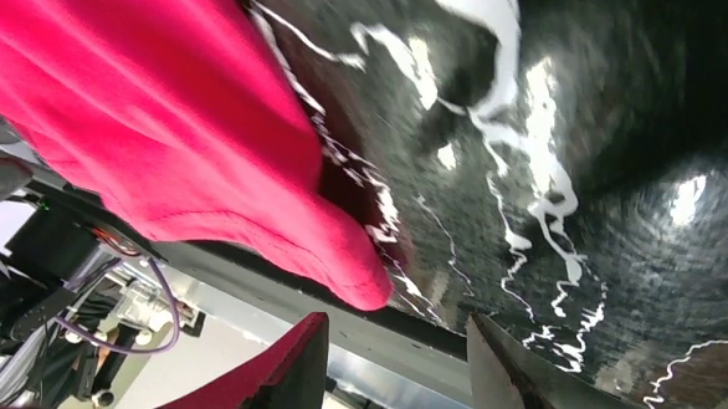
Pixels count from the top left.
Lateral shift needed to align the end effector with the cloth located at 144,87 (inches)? 2.2 inches left, approximately.
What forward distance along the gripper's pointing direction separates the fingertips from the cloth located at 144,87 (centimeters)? Looks like 1.6 centimeters.
